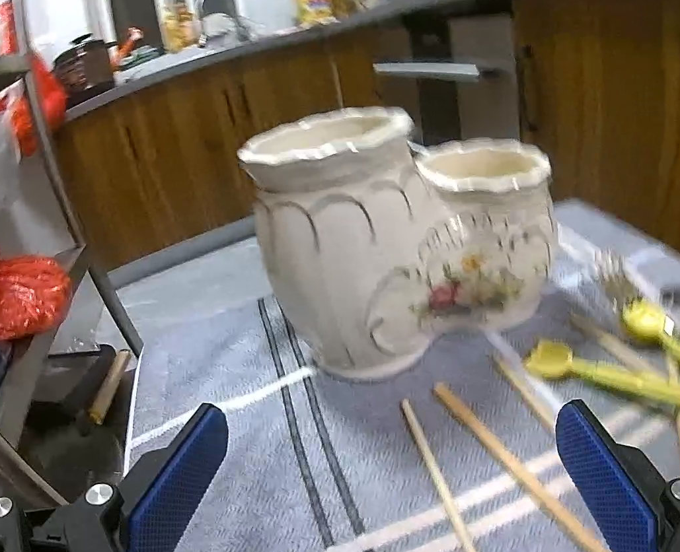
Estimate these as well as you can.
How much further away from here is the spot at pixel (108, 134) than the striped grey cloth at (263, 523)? about 114.1 cm
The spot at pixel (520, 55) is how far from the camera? about 54.8 cm
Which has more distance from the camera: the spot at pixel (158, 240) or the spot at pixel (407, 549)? the spot at pixel (158, 240)
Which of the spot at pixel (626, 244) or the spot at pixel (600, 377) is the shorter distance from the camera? the spot at pixel (600, 377)
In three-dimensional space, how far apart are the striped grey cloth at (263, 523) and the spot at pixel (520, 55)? about 69.5 cm
